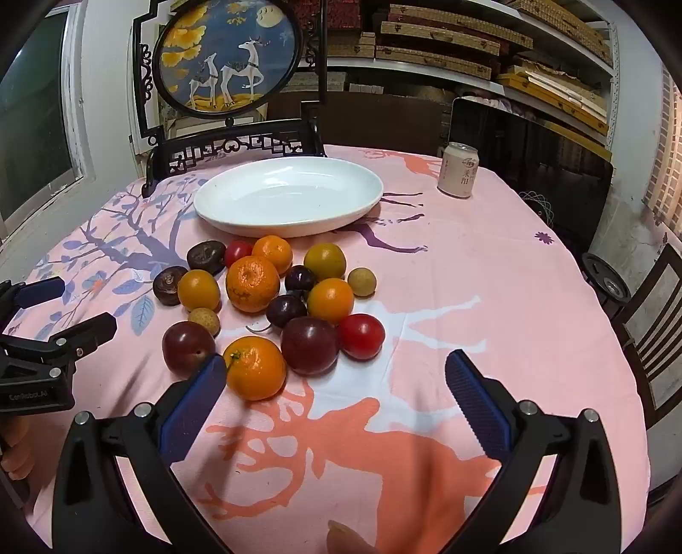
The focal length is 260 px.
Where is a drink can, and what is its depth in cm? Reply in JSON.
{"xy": [458, 168], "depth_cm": 37.7}
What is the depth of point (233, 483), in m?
0.11
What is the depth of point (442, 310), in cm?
21.4
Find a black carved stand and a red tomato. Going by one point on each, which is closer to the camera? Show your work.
Black carved stand: at (287, 137), depth ≈ 49.8 cm
Red tomato: at (361, 331), depth ≈ 16.8 cm
Depths: 16.8 < 49.8
Closer to the camera: red tomato
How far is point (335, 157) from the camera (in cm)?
53.9
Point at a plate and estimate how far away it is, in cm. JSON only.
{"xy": [301, 195], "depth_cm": 36.6}
